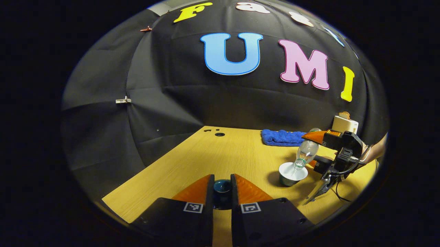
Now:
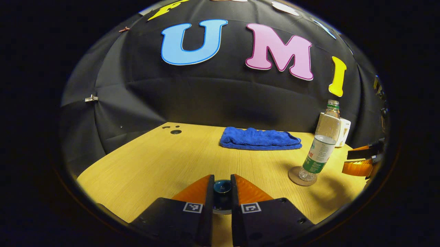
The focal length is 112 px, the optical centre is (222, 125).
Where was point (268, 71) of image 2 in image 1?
[297, 84]
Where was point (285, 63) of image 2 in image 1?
[308, 77]
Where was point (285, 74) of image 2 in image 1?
[308, 85]
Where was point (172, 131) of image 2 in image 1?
[216, 134]
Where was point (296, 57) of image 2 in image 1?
[316, 70]
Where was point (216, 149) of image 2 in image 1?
[261, 147]
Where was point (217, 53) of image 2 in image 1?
[258, 67]
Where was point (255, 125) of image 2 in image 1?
[284, 128]
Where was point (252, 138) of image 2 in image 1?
[286, 137]
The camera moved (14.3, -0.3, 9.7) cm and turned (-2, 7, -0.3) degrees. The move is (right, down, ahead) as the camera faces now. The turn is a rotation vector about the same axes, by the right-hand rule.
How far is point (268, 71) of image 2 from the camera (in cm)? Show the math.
In image 1: (297, 84)
Lens distortion: too large to triangulate
Depth ≈ 40.7 cm
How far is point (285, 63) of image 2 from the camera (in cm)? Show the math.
In image 1: (308, 77)
Lens distortion: too large to triangulate
Depth ≈ 36.8 cm
